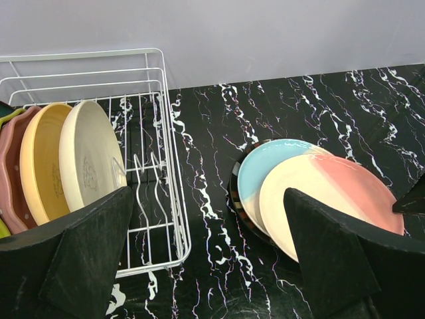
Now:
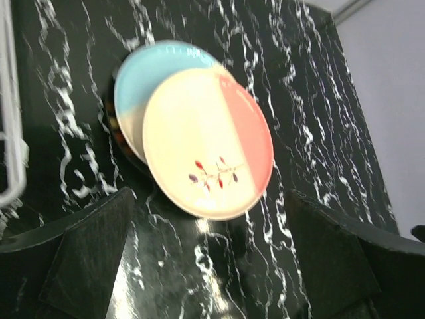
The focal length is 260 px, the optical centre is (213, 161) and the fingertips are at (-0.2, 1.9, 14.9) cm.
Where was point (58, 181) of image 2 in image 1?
[206, 254]
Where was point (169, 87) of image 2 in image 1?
[275, 174]
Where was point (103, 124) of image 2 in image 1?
[231, 208]
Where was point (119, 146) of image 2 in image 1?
[244, 222]
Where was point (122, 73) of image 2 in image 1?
[239, 169]
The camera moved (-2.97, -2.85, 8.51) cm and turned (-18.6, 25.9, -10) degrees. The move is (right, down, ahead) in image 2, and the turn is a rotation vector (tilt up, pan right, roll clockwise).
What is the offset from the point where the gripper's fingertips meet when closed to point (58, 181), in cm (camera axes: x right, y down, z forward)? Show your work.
Match in image 1: (206, 254)
Lens distortion: small
With the camera's turn undone = (206, 254) rotated by (18.6, -25.9, 10) degrees = (72, 157)
Parallax in y = 157 − 181 = -24 px
Pixels from centre = 157 − 161 = -4 px
Depth = (focal length × move down − pixels from centre × move ahead) ÷ parallax = (260 × (-2.85) − (-4) × 8.51) ÷ (-24) = (-741 − (-34.04)) ÷ (-24) = -706.96 ÷ (-24) = 29.5 cm
Right of the camera ≈ -17.8 cm
Down from the camera ≈ 2.2 cm
From the fingertips = (right, down, depth) − fingertips = (-17.8, 2.2, 29.5) − (-0.2, 1.9, 14.9) = (-17.6, 0.3, 14.6) cm
Is that point where the fingertips would close? no
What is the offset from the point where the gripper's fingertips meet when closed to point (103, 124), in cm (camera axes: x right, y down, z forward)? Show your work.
Match in image 1: (231, 208)
Lens distortion: small
With the camera's turn undone = (231, 208) rotated by (18.6, -25.9, 10) degrees = (107, 114)
Parallax in y = 114 − 124 = -10 px
Pixels from centre = 114 − 161 = -47 px
Depth = (focal length × move down − pixels from centre × move ahead) ÷ parallax = (260 × (-2.85) − (-47) × 8.51) ÷ (-10) = (-741 − (-399.97)) ÷ (-10) = -341.03 ÷ (-10) = 34.1 cm
Right of the camera = (x − centre x) × depth ÷ focal length = (103 − 213) × 34.1 ÷ 260 = -14.4 cm
Down from the camera = (y − centre y) × depth ÷ focal length = (124 − 161) × 34.1 ÷ 260 = -4.9 cm
From the fingertips = (right, down, depth) − fingertips = (-14.4, -4.9, 34.1) − (-0.2, 1.9, 14.9) = (-14.2, -6.8, 19.2) cm
Is that point where the fingertips would close? no
